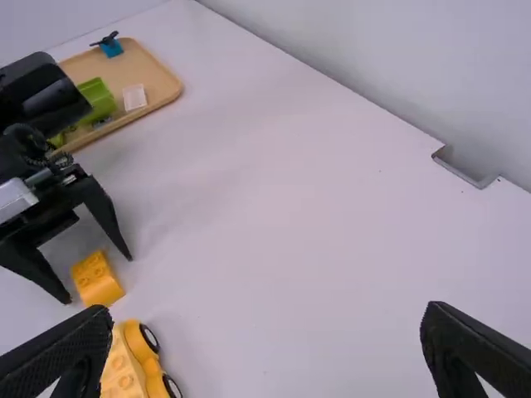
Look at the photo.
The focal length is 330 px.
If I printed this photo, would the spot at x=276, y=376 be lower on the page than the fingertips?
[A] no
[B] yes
B

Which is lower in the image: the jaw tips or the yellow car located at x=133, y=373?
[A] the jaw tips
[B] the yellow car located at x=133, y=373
B

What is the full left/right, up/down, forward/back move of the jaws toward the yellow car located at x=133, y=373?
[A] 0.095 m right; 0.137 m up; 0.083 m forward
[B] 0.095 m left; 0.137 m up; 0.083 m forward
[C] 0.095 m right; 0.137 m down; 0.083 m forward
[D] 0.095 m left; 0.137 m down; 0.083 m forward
D

